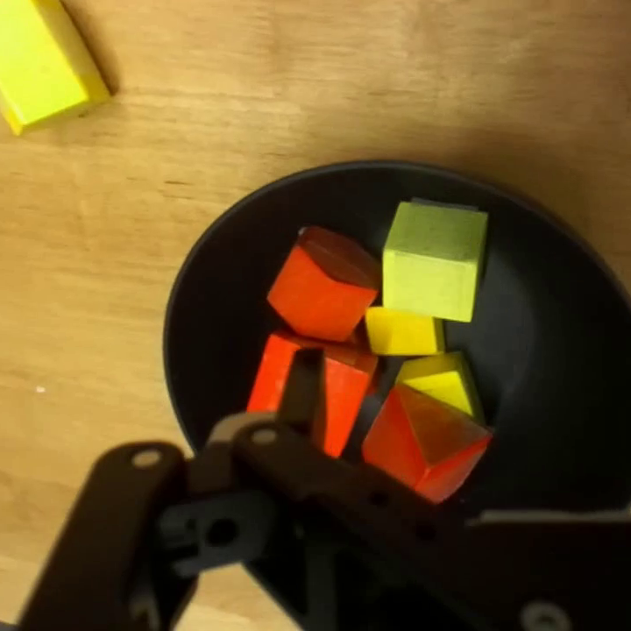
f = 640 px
Does a 60 mm opening suffice to grasp the pale yellow block at pixel (436, 264) across its width? (yes/no) -> Yes.
At what distance from the camera does the black bowl at pixel (580, 350) appear (mm)? -> 242 mm.
How far from the black bowl at pixel (580, 350) is the tilted red block at pixel (427, 443) (mm)? -> 67 mm.
